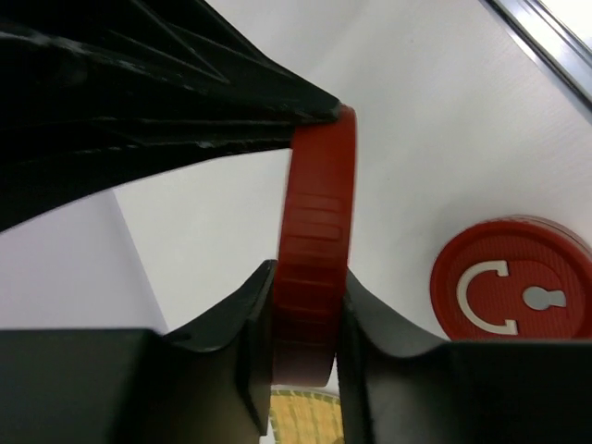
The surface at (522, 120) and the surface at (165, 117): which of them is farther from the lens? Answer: The surface at (522, 120)
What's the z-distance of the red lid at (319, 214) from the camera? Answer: 10.3 centimetres
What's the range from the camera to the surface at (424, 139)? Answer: 35.0 centimetres
